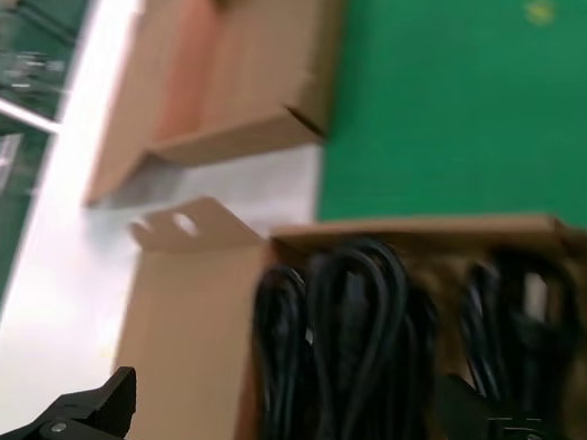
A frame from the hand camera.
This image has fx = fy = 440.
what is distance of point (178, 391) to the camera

Maybe 12.7 inches.

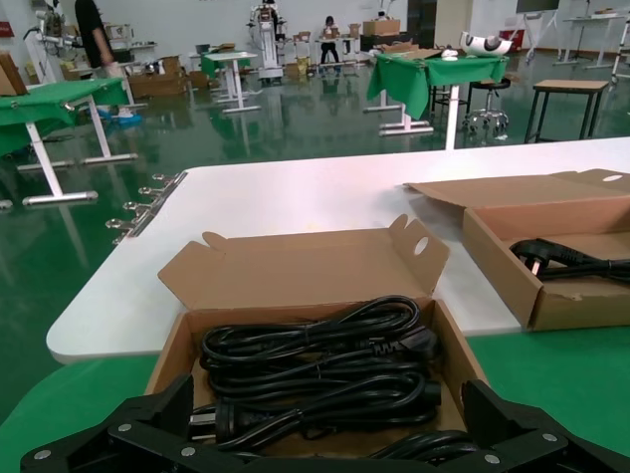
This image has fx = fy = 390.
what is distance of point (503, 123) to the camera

Maybe 141.3 inches.

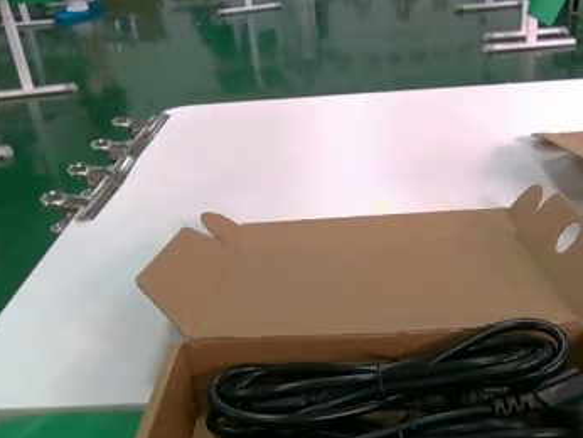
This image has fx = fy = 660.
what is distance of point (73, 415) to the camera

Maybe 16.0 inches.

